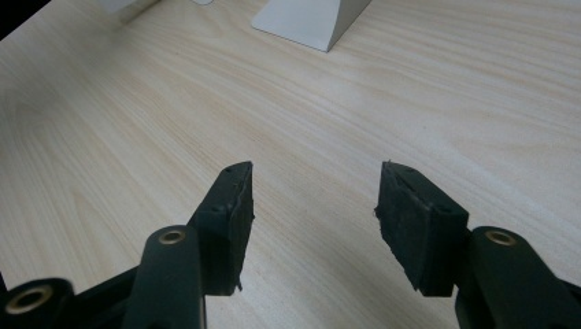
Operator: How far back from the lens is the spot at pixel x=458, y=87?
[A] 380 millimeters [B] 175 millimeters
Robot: [B]
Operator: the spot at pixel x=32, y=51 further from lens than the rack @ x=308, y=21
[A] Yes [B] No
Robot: [A]
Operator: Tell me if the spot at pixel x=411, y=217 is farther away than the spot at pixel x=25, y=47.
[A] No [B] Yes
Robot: [A]
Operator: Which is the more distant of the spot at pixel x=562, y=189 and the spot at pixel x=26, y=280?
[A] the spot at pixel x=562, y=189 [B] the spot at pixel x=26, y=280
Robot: [B]
